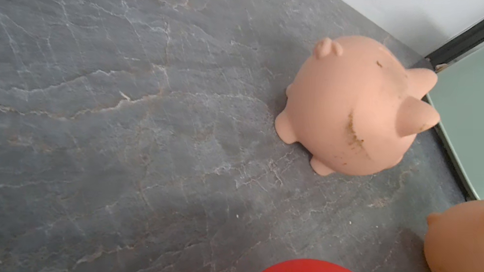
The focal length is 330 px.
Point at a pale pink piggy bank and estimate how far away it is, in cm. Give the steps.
Position in the image: (356, 114)
Edges: (317, 172), (394, 57)
Apparent size = √((394 − 317)² + (172 − 57)²) = 138 px
Real size ≈ 11.3 cm
Depth = focal length × real size ÷ apparent size = 330 × 11.3 ÷ 138 = 27.0 cm
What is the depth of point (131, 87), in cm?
21.7
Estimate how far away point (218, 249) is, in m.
0.215
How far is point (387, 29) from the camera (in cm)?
67.1
